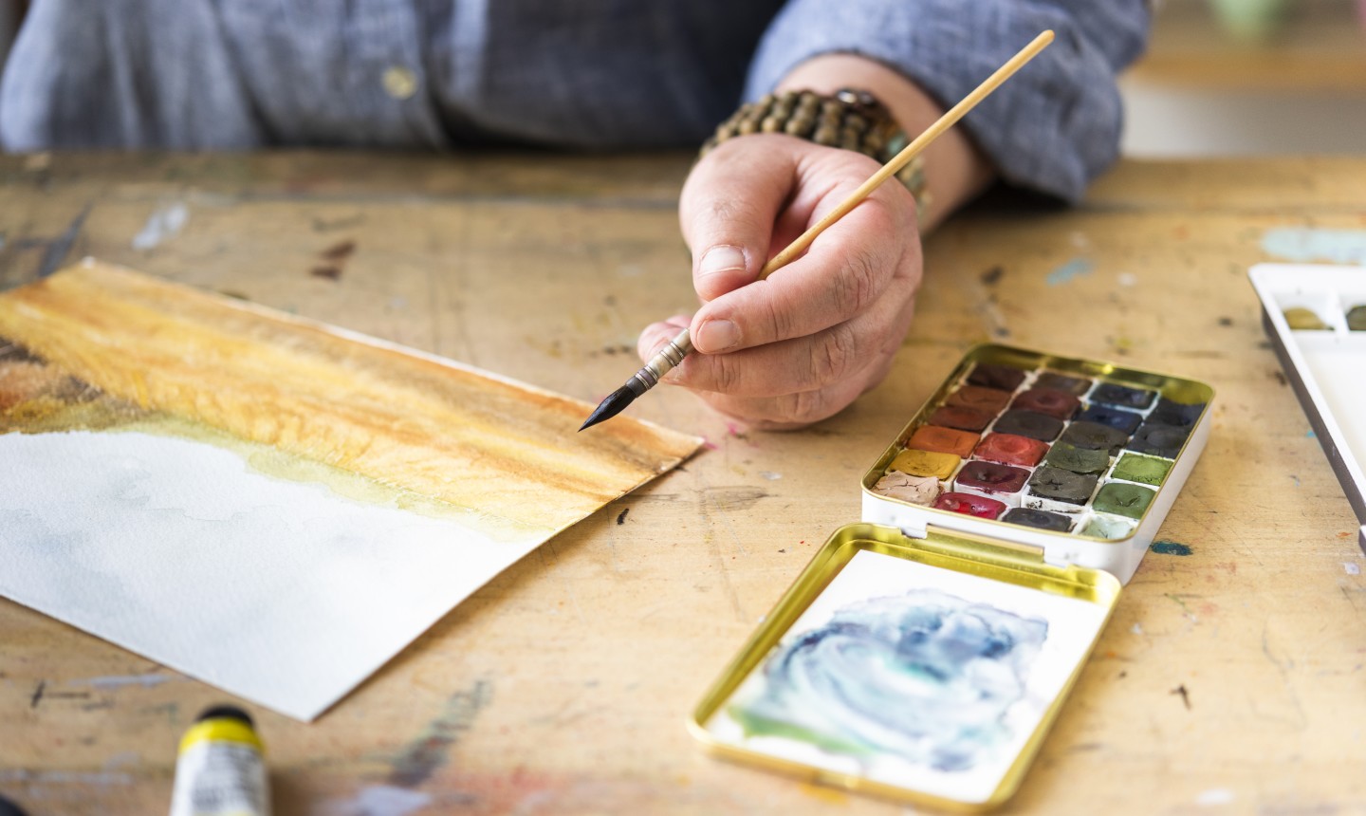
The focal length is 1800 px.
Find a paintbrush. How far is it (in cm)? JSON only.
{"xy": [809, 236], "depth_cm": 58.7}
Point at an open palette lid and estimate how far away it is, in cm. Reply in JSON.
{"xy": [910, 667], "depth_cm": 49.3}
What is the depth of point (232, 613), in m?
0.519
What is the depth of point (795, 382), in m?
0.586
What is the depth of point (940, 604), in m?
0.515
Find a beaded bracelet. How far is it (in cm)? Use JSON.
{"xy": [829, 127], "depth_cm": 68.1}
